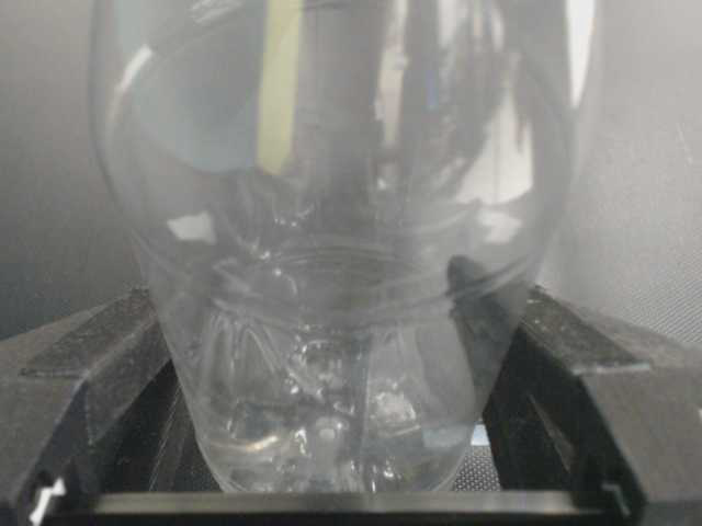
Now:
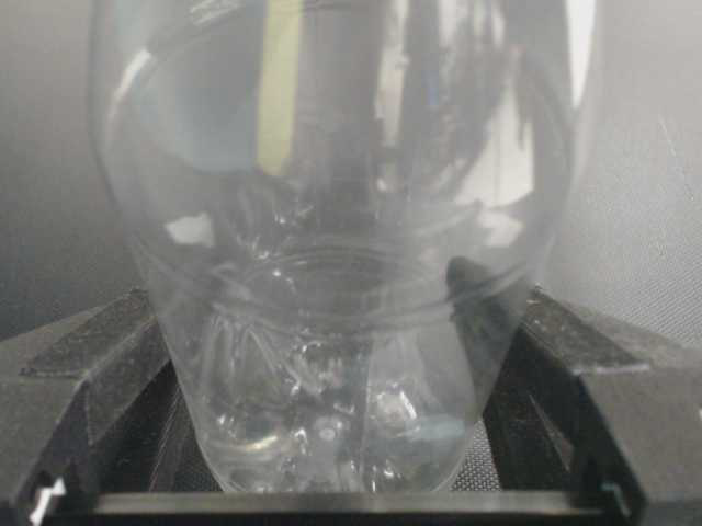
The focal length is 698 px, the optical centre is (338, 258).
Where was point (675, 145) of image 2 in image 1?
[693, 150]
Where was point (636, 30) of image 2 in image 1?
[653, 33]
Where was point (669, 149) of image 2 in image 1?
[687, 154]
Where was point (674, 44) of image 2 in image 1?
[691, 48]
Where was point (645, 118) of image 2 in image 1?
[663, 123]
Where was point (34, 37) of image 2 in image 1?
[48, 38]
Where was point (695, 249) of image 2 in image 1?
out of view
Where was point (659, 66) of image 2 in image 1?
[677, 70]
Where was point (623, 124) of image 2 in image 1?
[641, 129]
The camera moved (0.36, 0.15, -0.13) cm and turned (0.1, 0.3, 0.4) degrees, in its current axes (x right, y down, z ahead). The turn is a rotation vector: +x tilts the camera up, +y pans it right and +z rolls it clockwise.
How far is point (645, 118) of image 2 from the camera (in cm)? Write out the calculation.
In image 1: (663, 123)
Lens distortion: small
Without the rotation = (663, 123) rotated by (-0.1, -0.3, -0.4) degrees = (658, 122)
Disparity in x = 658 - 645 = 13 px
Pixels from centre = 658 - 338 = 320 px
Depth = (focal length * move right - pixels from centre * move ahead) / disparity = (698 * 0.36 - 320 * (-0.13)) / 13 = (251.28 - (-41.6)) / 13 = 292.88 / 13 = 22.5 cm
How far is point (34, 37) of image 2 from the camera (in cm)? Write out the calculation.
In image 1: (48, 38)
Lens distortion: small
Without the rotation = (48, 38) rotated by (-0.1, -0.3, -0.4) degrees = (42, 41)
Disparity in x = 42 - 34 = 8 px, too small to triangulate
Depth by eye ≈ 23.1 cm
